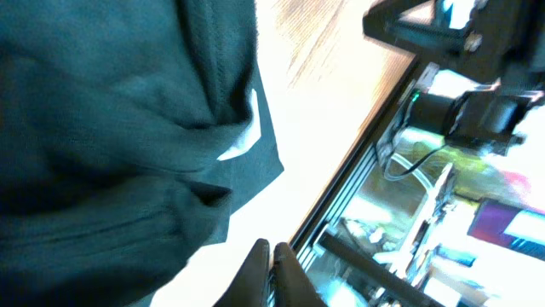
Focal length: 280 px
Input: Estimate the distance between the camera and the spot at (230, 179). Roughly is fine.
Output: ~9 in
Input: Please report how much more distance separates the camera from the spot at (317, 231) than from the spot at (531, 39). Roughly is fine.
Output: ~10 in
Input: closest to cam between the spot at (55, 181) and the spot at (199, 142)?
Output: The spot at (55, 181)
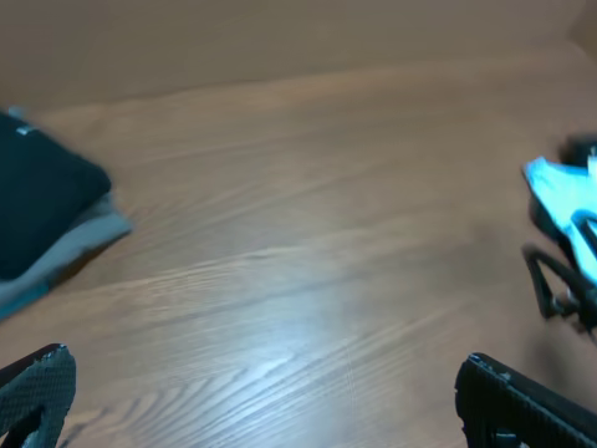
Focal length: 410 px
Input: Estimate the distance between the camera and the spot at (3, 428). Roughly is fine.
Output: ~3 in
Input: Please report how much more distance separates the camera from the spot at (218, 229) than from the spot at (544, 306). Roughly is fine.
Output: ~7 in
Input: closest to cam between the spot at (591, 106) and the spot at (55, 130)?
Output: The spot at (55, 130)
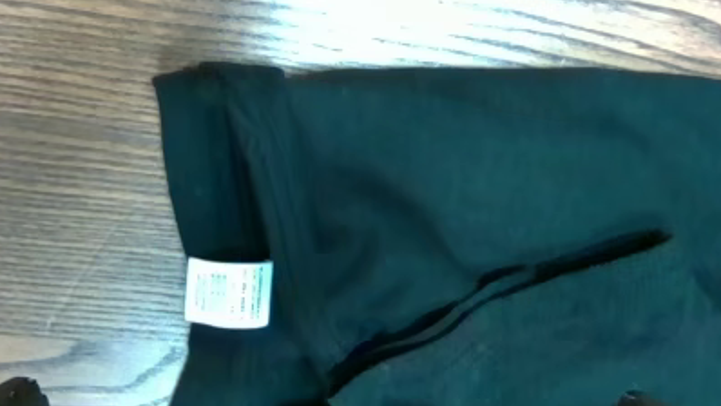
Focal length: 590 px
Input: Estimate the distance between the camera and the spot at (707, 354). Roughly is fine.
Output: ~11 in
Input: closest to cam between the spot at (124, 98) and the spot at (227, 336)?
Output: The spot at (124, 98)
